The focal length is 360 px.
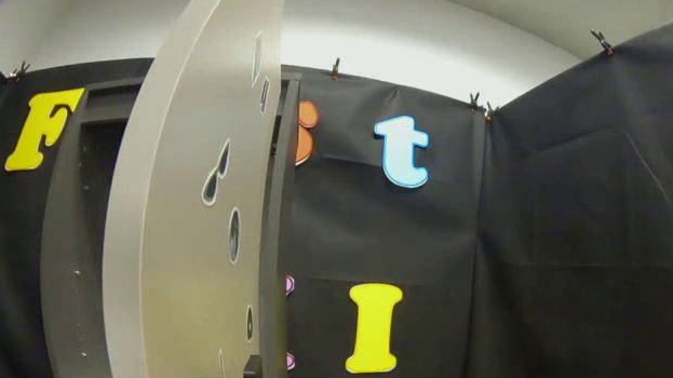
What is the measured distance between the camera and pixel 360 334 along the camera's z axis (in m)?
0.92

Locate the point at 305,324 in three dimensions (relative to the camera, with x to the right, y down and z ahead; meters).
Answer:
(-0.097, 0.415, 0.884)

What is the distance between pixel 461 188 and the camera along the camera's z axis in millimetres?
1155

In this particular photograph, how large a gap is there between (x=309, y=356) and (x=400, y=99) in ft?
3.20

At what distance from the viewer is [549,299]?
2.436ft

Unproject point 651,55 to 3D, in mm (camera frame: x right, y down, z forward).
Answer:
(699, -427, 512)

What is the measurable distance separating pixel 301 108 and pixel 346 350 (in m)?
0.82

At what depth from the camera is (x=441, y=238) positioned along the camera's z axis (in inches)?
42.82

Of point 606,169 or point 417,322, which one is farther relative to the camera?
point 417,322

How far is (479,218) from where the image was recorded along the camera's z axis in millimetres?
1146

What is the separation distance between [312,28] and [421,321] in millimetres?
1195

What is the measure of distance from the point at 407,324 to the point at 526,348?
0.38m

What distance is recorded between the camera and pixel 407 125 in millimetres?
1131

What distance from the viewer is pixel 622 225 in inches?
22.55

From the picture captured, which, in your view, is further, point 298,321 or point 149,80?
point 298,321

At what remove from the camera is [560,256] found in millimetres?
748

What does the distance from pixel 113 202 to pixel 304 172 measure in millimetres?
861

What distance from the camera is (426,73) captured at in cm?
126.4

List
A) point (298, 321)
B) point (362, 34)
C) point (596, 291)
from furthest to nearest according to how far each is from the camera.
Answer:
point (362, 34), point (298, 321), point (596, 291)

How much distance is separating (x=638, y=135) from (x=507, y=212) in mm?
528

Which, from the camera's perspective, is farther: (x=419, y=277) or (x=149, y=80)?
(x=419, y=277)

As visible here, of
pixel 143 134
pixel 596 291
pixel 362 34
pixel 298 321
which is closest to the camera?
pixel 143 134

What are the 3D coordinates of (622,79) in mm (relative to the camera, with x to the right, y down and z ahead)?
(671, -363, 609)
